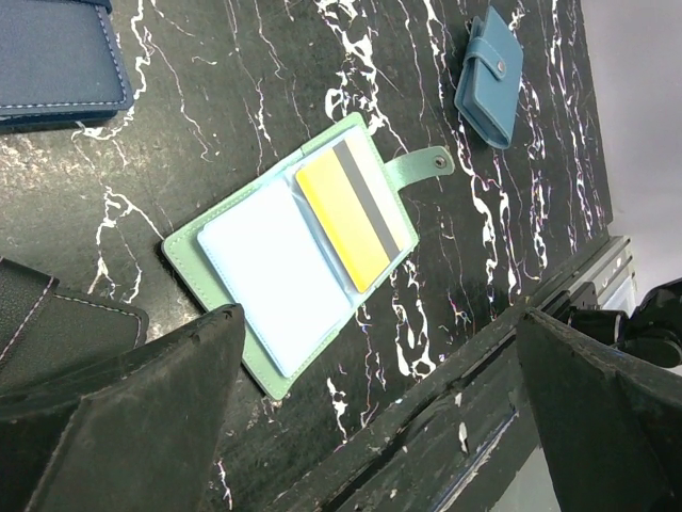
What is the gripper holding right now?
Nothing, it looks empty.

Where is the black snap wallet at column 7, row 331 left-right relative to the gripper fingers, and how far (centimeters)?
Left 12.4 centimetres

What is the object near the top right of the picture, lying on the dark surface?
A closed blue snap wallet

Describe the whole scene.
Several wallets or card holders lie on a dark surface with white marble-like veins. A light green one is open in the middle, showing a yellow card with a dark stripe, while blue, navy and black ones lie around it. Two dark gripper fingers reach in from the bottom corners.

